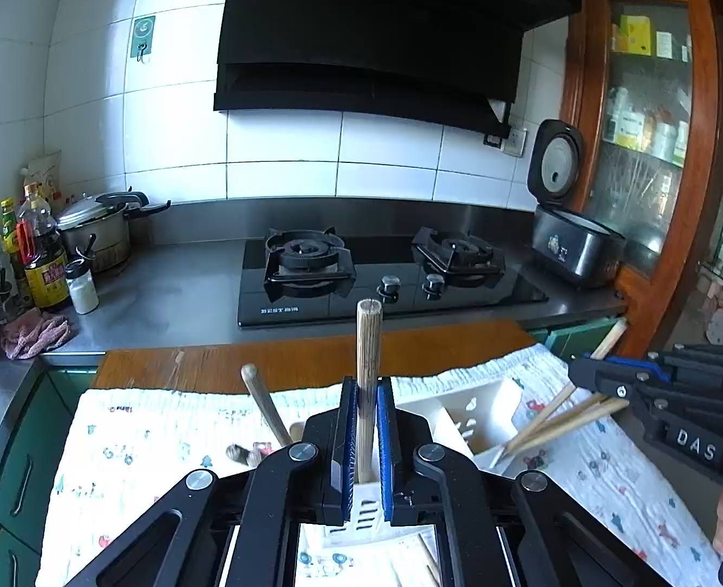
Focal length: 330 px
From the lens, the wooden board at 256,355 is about 49 centimeters away.
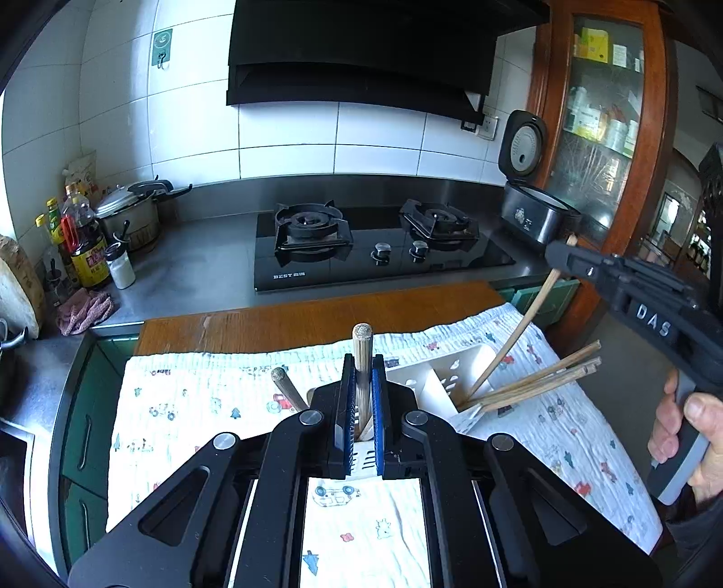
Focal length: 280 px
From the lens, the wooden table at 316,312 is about 51 centimeters away.
